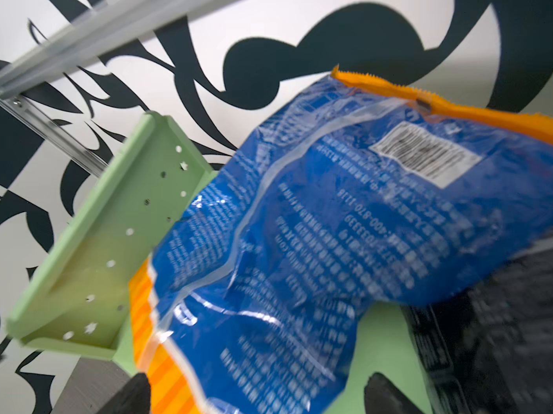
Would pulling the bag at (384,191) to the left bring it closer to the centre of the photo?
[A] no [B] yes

B

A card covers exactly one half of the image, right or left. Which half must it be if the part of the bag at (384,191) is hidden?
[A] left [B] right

B

